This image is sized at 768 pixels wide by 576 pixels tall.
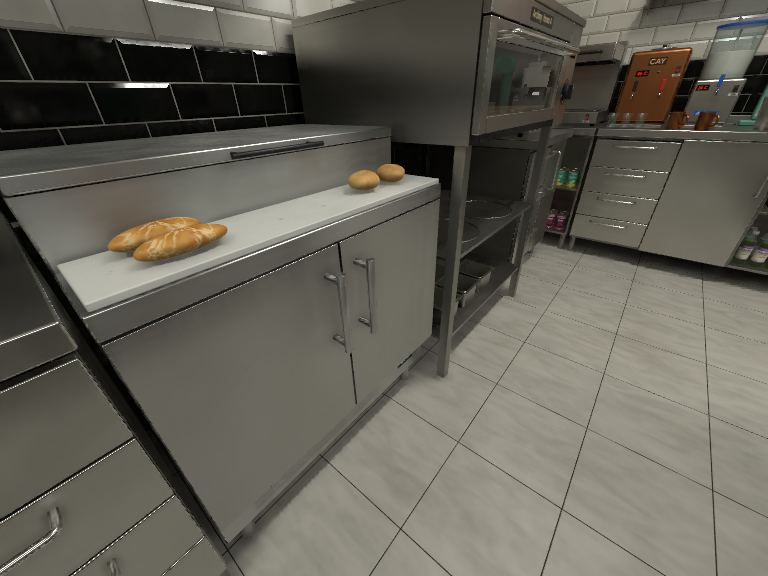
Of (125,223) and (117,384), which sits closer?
(125,223)

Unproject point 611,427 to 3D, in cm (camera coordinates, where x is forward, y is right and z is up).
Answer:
(121.0, 87.4, -53.6)

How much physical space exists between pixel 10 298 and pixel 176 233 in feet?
0.676

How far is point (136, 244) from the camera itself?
522mm

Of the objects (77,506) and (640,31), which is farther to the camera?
(640,31)

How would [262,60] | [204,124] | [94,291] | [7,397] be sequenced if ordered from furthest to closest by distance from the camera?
[262,60] → [204,124] → [94,291] → [7,397]

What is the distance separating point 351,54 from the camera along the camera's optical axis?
41.31 inches

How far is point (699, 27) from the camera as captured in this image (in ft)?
6.627

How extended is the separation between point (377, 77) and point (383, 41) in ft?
0.310

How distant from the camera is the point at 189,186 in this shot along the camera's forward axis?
633mm

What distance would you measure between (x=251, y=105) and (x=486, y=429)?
1.513 meters

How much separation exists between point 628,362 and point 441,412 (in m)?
0.962

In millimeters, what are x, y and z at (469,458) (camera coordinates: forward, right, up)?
(1122, 305, -607)

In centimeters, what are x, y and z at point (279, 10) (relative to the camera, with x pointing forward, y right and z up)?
(114.2, -37.9, 100.6)

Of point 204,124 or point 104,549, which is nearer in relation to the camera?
point 104,549

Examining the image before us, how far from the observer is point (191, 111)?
3.384ft

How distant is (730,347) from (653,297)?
0.463 metres

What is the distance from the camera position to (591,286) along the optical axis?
2091mm

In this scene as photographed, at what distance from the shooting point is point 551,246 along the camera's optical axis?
8.714ft

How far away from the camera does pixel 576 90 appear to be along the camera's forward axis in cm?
241.7

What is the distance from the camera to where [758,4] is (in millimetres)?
1850

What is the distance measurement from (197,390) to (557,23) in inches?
60.74

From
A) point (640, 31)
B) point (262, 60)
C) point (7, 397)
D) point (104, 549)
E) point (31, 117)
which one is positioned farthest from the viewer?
point (640, 31)
